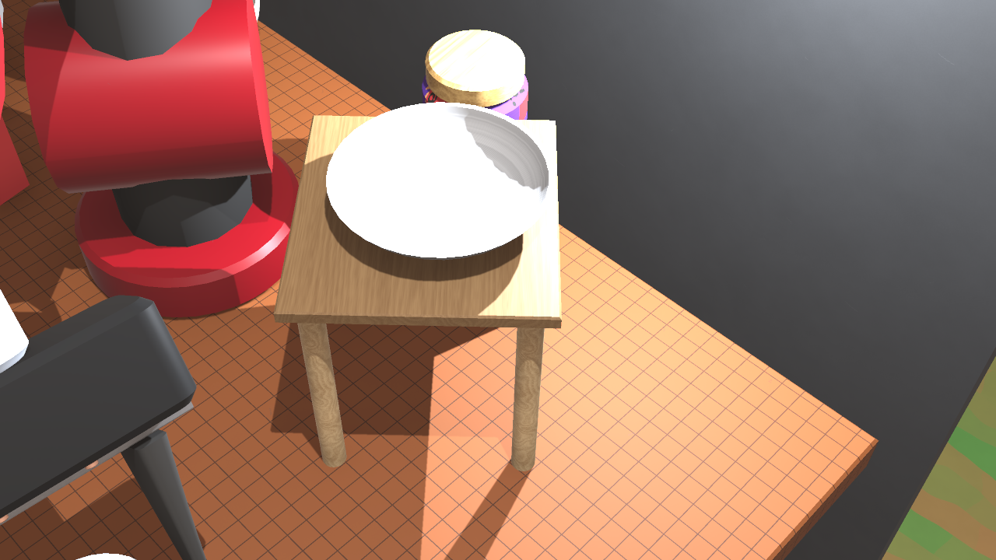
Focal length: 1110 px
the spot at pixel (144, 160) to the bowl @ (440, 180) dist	17.1 centimeters
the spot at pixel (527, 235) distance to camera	53.5 centimeters
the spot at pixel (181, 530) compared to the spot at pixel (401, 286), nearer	The spot at pixel (181, 530)
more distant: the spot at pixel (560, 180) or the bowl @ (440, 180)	The spot at pixel (560, 180)
